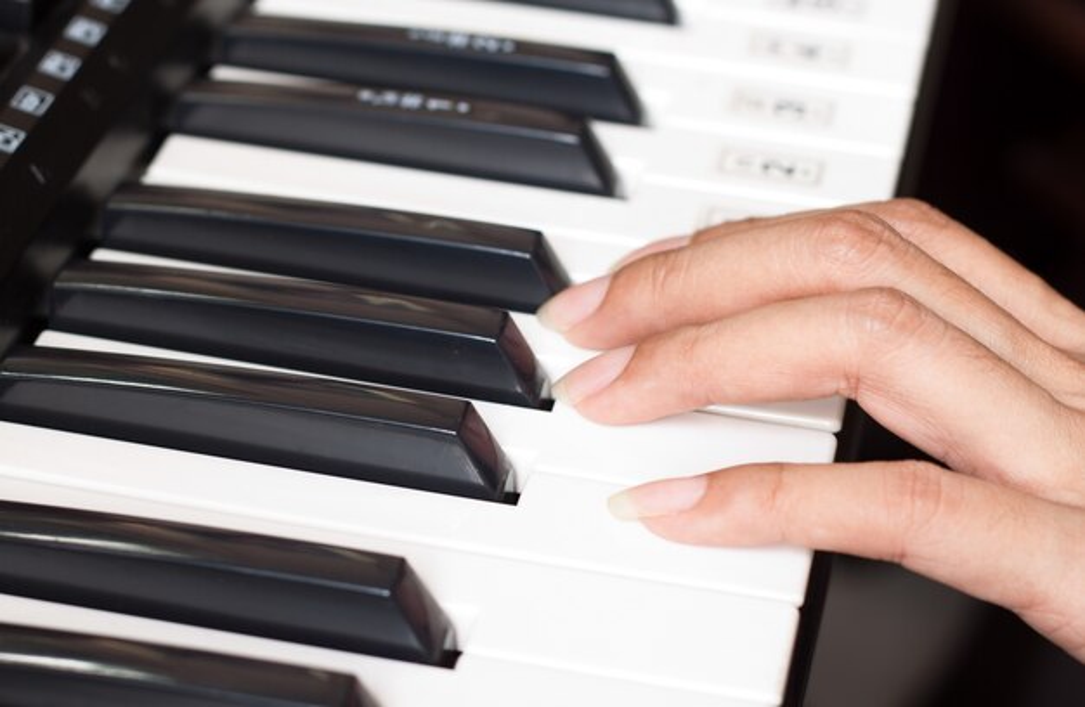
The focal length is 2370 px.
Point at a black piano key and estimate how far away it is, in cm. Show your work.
Position in the image: (305, 328)
Endpoints: (52, 290), (538, 366)
Span in pixels = √((538 - 52)² + (366 - 290)²) = 492 px
Actual span ≈ 8.5 cm
Depth = focal length · actual span / span in pixels = 2370 · 8.5 / 492 = 40.9 cm
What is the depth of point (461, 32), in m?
0.474
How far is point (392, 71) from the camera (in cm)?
47.0
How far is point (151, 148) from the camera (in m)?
0.457
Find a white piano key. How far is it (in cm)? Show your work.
Position in the image: (444, 520)
Endpoints: (7, 458), (805, 555)
Span in pixels = √((805 - 7)² + (555 - 458)²) = 804 px
Actual span ≈ 13.2 cm
Depth = focal length · actual span / span in pixels = 2370 · 13.2 / 804 = 38.9 cm
